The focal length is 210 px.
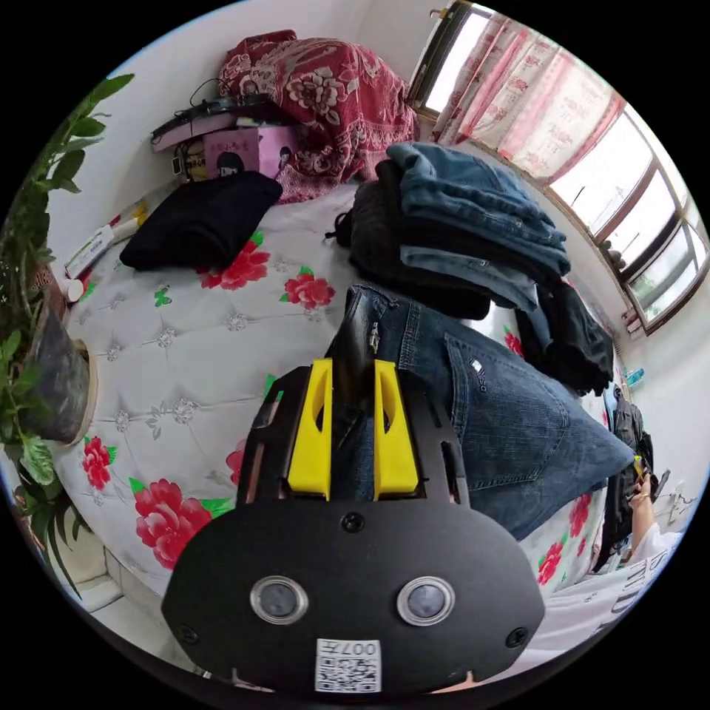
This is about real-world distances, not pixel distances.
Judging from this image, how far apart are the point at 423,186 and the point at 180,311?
41.6cm

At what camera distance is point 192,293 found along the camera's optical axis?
0.287 meters

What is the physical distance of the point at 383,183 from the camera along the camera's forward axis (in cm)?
27.2

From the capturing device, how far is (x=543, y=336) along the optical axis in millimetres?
403

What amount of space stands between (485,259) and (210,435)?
45.2 centimetres

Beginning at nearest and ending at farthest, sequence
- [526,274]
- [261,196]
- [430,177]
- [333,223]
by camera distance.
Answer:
[430,177] < [526,274] < [261,196] < [333,223]

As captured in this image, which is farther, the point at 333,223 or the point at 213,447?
the point at 333,223

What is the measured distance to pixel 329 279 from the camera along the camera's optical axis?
1.214 feet

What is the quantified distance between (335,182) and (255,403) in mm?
699

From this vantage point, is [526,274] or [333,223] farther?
[333,223]

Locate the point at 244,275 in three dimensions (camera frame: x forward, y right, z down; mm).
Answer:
(328, -209, -153)

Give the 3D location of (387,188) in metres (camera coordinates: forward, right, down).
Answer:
(0.256, 0.045, -0.265)

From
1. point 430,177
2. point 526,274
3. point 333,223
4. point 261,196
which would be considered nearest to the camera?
point 430,177

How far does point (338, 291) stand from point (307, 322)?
8.8 cm

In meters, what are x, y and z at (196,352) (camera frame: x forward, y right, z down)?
(0.252, -0.240, -0.010)

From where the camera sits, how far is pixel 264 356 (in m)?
0.279

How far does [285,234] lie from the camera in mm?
399

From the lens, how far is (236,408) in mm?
239

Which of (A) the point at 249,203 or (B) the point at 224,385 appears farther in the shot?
(A) the point at 249,203

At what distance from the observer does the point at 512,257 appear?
9.71 inches

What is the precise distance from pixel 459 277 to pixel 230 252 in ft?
1.319

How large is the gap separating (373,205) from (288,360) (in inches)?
10.89

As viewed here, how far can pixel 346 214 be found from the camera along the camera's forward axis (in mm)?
426
